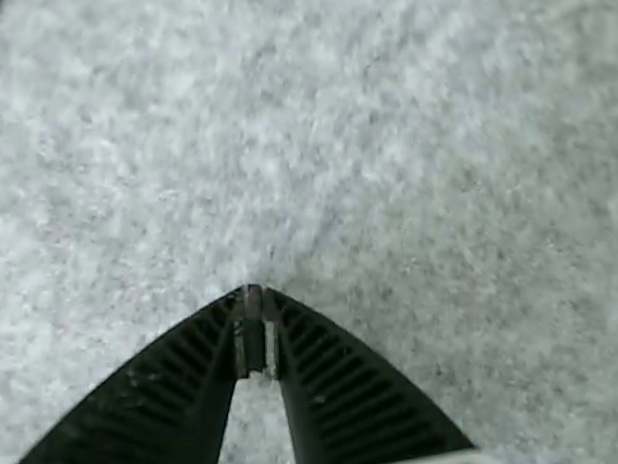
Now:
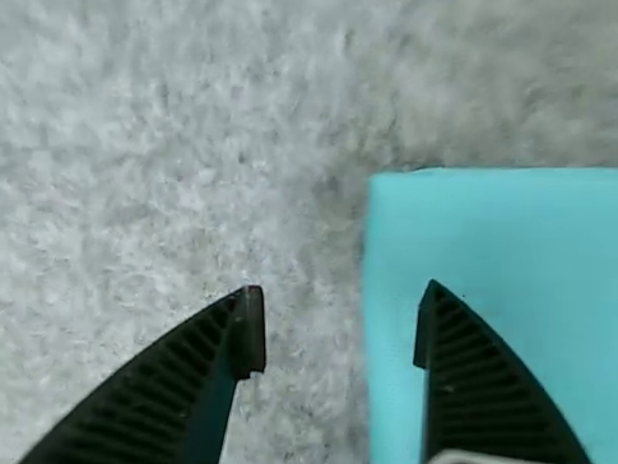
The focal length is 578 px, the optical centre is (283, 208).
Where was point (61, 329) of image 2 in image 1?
[498, 138]
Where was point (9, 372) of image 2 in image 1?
[410, 178]
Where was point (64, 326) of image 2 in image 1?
[502, 136]
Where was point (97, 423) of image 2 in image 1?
on the gripper
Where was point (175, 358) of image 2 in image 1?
on the gripper
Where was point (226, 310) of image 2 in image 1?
on the gripper
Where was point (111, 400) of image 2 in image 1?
on the gripper
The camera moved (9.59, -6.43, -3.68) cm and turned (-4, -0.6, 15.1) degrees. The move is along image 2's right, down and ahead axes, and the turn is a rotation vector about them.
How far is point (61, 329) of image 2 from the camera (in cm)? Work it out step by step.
In image 1: (498, 138)
Lens distortion: small
With the camera's turn undone = (498, 138) rotated by (4, 0.6, -15.1) degrees = (476, 41)
Shift in x = 476 − 61 = 415 px
Pixels from centre = 476 − 283 = 193 px
Depth = (focal length × move right − pixels from centre × move ahead) ÷ shift = (578 × 9.59 − 193 × (-3.68)) ÷ 415 = (5543.02 − (-710.24)) ÷ 415 = 6253.26 ÷ 415 = 15.1 cm
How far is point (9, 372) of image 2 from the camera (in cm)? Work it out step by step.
In image 1: (410, 178)
Lens distortion: small
With the camera's turn undone = (410, 178) rotated by (4, 0.6, -15.1) degrees = (400, 104)
Shift in x = 400 − 9 = 391 px
Pixels from centre = 400 − 283 = 117 px
Depth = (focal length × move right − pixels from centre × move ahead) ÷ shift = (578 × 9.59 − 117 × (-3.68)) ÷ 391 = (5543.02 − (-430.56)) ÷ 391 = 5973.58 ÷ 391 = 15.3 cm
